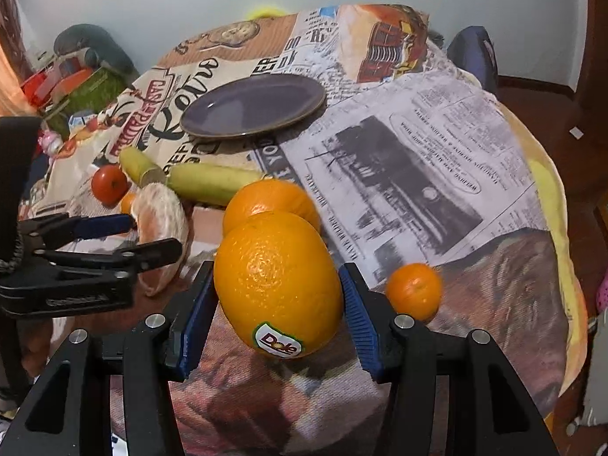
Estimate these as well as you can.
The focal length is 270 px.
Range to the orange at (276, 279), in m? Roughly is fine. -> Roughly 0.09 metres
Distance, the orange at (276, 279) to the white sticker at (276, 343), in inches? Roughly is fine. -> Roughly 1 inch
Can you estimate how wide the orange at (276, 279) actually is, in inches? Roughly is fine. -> Roughly 2 inches
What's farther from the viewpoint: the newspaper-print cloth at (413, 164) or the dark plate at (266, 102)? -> The dark plate
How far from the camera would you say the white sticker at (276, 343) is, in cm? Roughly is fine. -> Roughly 9 centimetres
